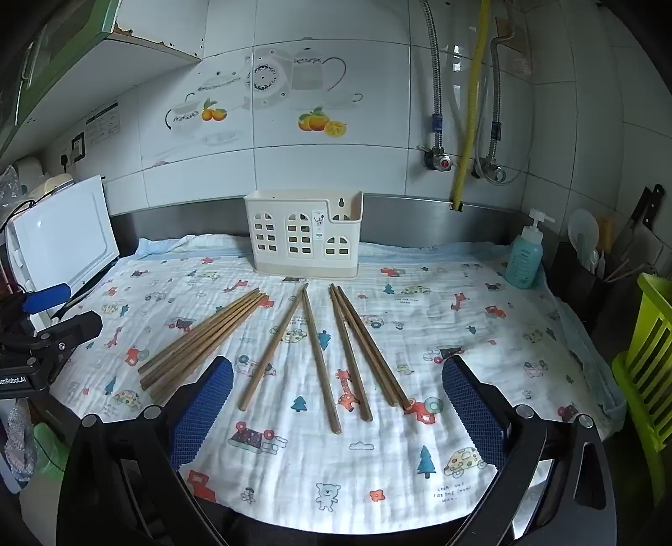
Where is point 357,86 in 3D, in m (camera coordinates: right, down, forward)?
(0.046, -0.407, 0.412)

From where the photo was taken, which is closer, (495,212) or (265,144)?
(265,144)

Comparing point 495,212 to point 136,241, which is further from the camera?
point 136,241

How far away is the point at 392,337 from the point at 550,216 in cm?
47.3

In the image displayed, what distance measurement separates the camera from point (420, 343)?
12.53 inches

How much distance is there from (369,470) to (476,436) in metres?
0.160

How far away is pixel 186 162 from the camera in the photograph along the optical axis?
1.620 ft

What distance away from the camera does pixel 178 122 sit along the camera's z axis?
437 mm

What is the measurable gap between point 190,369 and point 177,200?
18.71 inches

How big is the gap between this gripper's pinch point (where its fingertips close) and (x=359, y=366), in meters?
0.175

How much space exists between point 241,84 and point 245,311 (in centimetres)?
47.5

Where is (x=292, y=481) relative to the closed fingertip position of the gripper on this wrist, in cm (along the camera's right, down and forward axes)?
(-3.8, 13.2, 4.4)

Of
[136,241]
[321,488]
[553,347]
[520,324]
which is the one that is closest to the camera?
[321,488]

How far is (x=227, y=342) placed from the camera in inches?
12.58

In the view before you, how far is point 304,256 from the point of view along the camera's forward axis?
1.426 feet

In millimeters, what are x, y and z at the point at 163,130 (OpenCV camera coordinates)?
(-419, -378, 443)

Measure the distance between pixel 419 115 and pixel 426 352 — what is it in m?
0.467

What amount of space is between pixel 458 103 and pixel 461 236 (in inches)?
12.46

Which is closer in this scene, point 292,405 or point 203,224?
point 292,405

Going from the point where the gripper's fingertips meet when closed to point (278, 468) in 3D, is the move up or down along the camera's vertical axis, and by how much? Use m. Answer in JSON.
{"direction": "down", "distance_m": 0.125}

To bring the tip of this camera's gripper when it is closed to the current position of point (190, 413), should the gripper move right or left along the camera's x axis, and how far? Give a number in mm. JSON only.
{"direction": "left", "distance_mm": 48}

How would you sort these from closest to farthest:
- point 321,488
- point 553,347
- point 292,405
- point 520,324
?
point 321,488
point 292,405
point 553,347
point 520,324

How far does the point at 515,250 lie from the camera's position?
0.423 metres

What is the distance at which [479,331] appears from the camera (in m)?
0.334

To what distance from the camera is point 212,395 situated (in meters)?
0.084

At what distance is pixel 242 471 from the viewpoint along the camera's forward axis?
6.94 inches

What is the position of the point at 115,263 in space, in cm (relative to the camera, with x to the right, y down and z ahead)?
(-61.3, -6.3, 52.8)
